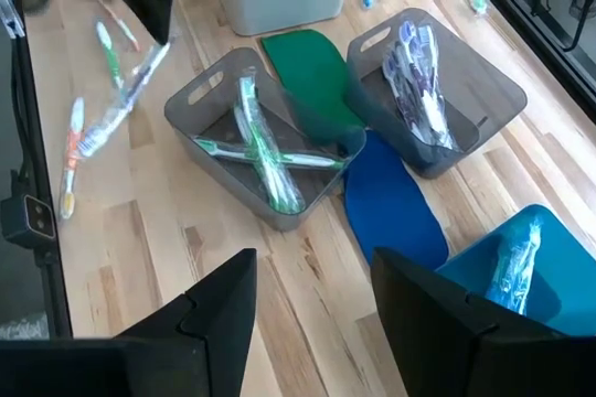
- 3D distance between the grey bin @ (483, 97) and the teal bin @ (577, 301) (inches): 10.4
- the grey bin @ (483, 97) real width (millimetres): 153
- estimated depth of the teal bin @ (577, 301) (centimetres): 38.6
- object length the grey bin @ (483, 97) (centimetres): 21.5
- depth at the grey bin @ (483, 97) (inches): 18.3
